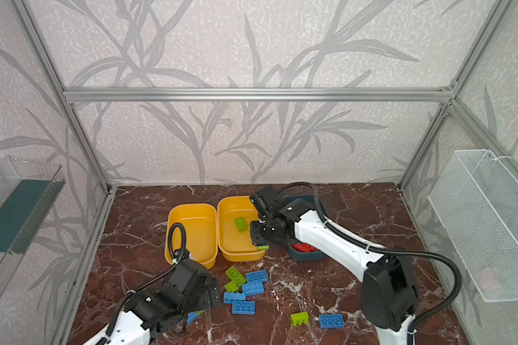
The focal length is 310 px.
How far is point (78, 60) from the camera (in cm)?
89.2
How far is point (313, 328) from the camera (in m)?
0.877
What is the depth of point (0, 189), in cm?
73.7
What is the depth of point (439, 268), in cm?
105.7
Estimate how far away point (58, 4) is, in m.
0.786
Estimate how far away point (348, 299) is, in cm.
93.9
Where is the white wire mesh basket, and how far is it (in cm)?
(506, 258), 76.7 cm
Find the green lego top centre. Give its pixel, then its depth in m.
(236, 279), 0.953 m
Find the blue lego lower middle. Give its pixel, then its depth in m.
(238, 308), 0.902 m
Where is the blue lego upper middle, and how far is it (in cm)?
(251, 288), 93.8 cm
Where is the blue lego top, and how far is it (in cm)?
(257, 276), 95.9 cm
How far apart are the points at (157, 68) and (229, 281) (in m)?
0.671
